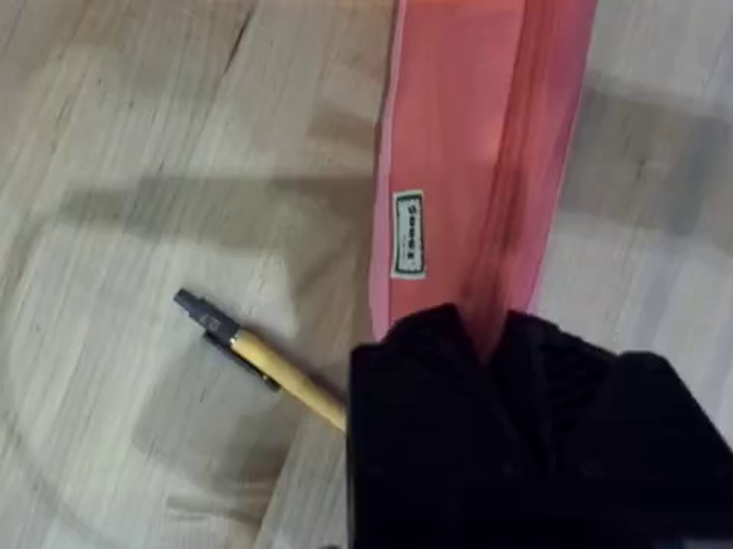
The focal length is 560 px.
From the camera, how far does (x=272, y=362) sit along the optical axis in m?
0.26

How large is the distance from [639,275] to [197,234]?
22.4 centimetres

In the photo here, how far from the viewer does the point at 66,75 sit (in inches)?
9.63

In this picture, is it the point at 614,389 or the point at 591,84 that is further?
the point at 591,84

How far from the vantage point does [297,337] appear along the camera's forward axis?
264 mm

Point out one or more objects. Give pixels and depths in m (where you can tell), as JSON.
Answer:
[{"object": "pouch", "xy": [480, 168]}, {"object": "yellow pen", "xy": [266, 362], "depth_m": 0.253}]

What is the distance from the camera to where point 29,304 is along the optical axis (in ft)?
0.80

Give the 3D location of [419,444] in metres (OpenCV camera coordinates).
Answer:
(0.010, 0.032, 0.106)

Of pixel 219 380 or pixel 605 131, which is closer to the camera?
pixel 219 380

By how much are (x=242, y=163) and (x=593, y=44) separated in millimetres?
187

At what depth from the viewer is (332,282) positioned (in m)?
0.27

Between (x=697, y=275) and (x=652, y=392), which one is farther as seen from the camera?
(x=697, y=275)

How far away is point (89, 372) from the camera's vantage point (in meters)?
0.25

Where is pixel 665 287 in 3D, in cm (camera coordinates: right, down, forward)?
(15.5, 0.7, 29.8)

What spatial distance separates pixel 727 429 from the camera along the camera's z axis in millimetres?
306

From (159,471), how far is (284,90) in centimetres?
18.8

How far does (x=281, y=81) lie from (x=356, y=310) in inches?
4.50

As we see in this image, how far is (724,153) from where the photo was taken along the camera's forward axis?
0.30 meters
